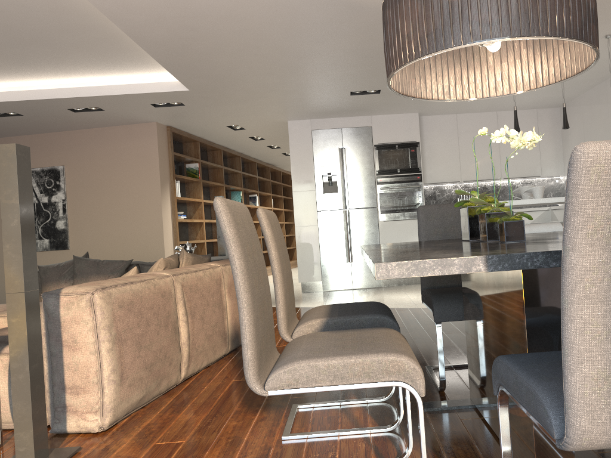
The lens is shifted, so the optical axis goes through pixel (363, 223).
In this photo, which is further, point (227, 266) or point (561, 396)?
point (227, 266)

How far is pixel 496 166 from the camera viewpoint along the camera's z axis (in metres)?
7.93

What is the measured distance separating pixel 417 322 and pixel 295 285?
446cm

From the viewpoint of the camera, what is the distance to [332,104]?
22.3 feet

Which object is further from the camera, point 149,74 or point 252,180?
point 252,180

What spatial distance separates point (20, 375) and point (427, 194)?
22.0ft

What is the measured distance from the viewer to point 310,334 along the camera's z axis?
6.02ft

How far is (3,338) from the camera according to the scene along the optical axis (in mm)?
2607

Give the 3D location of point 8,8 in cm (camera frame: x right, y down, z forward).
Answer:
(-266, -162, 394)

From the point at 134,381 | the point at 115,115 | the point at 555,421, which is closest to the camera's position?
the point at 555,421

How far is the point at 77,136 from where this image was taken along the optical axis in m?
7.27

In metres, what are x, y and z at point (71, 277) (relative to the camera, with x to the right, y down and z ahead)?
(-2.51, 0.46, 4.52)

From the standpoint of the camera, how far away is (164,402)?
2.78 metres

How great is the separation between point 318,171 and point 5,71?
3845 mm

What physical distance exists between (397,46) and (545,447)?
1.42 metres

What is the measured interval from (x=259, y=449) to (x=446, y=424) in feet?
2.54

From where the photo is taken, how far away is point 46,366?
2.43 meters

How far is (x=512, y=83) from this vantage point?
2.23m

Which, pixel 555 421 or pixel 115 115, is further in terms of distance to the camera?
pixel 115 115

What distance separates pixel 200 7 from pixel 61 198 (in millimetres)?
4803

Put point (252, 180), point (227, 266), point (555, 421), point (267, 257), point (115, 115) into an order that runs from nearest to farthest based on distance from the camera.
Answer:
point (555, 421) → point (227, 266) → point (115, 115) → point (252, 180) → point (267, 257)

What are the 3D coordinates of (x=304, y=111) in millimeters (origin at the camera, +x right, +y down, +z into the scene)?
(-797, -1518, 7076)

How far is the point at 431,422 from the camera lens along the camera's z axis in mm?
2241
